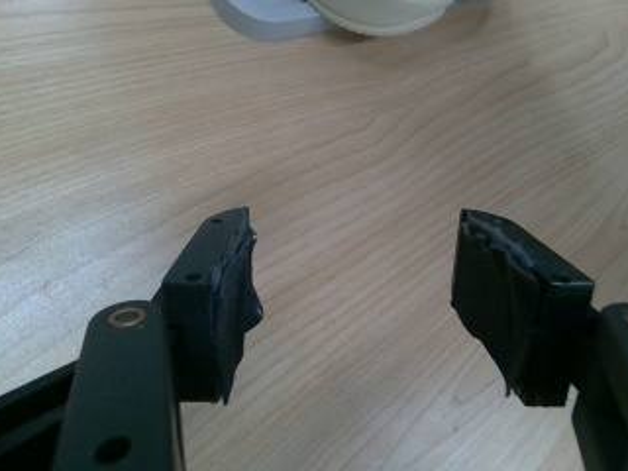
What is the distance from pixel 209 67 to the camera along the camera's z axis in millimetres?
188

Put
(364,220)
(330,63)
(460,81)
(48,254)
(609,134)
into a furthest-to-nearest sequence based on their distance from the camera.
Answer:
1. (609,134)
2. (460,81)
3. (330,63)
4. (364,220)
5. (48,254)

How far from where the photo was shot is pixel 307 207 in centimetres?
18.4

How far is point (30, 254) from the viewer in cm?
13.5

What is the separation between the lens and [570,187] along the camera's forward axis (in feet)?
0.879

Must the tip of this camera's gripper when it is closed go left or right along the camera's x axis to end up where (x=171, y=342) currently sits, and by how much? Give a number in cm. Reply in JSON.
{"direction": "left", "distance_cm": 3.4}

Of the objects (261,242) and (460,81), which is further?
(460,81)

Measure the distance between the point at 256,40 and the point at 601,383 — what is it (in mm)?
195

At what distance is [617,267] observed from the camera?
26.0 centimetres

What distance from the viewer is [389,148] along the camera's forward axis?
0.216 metres

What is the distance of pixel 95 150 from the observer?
15.5 centimetres

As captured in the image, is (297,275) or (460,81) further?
(460,81)

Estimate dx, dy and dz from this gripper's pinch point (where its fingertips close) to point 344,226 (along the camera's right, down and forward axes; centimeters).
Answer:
(0.4, -0.6, 7.7)

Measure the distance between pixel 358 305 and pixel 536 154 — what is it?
6.70 inches

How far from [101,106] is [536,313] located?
161 mm

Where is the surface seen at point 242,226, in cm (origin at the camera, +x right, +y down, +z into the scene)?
(-1.6, -0.2, 9.7)

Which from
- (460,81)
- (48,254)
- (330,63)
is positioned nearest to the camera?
(48,254)

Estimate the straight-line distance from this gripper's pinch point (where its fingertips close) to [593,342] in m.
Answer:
0.058

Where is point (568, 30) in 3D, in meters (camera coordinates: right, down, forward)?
(0.204, -0.165, 0.341)

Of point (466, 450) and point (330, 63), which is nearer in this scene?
point (466, 450)

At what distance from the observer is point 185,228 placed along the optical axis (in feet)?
0.522

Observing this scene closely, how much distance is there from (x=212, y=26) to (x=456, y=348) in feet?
0.606

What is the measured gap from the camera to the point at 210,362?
0.249 feet

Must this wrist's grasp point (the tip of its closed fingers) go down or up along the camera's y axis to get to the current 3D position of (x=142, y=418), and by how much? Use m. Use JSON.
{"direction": "down", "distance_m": 0.020}

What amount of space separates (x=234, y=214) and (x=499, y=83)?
0.794ft

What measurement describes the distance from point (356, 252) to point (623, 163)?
243 millimetres

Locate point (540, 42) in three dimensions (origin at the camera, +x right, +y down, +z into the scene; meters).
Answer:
(0.169, -0.145, 0.317)
